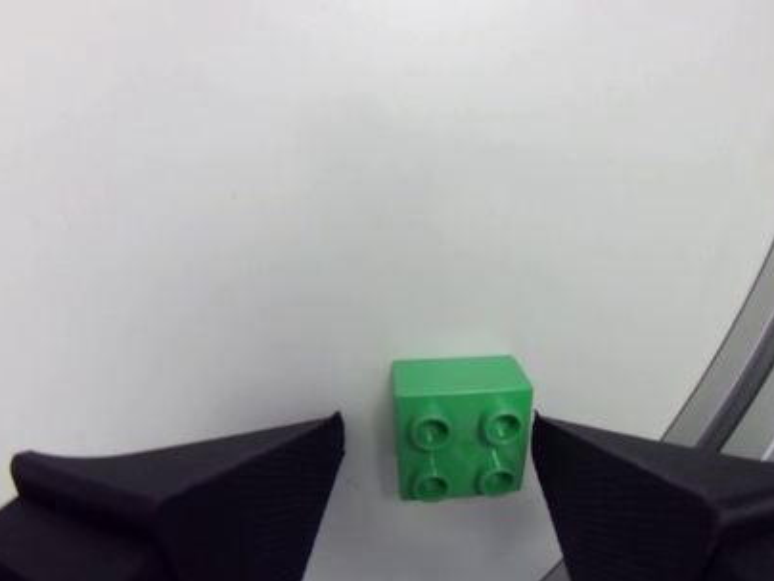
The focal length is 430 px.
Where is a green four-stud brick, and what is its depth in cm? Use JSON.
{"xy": [462, 426], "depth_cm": 9.7}
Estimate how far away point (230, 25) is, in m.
0.081
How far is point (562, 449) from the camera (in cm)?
8.6
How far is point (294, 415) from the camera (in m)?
0.114
